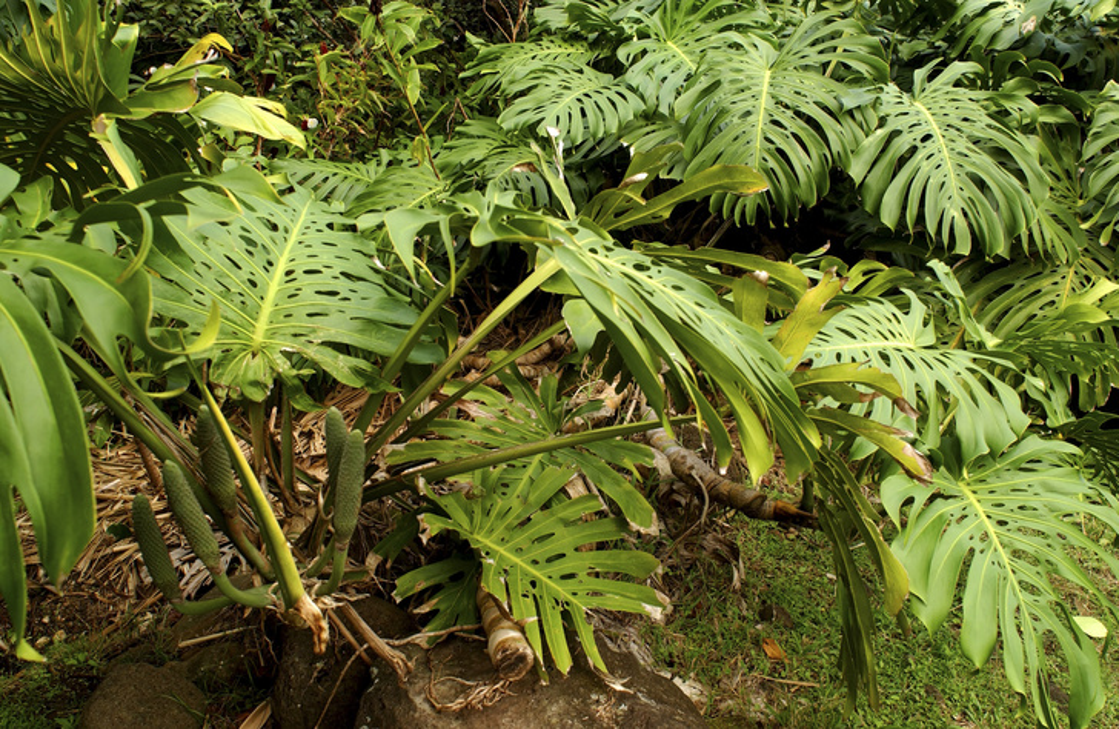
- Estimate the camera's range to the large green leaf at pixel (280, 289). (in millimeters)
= 1773
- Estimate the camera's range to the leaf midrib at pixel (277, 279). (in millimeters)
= 1790
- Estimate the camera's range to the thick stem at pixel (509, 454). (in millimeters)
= 1717
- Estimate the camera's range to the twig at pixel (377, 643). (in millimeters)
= 1683
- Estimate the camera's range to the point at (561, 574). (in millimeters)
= 1758
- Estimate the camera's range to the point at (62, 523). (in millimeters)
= 970
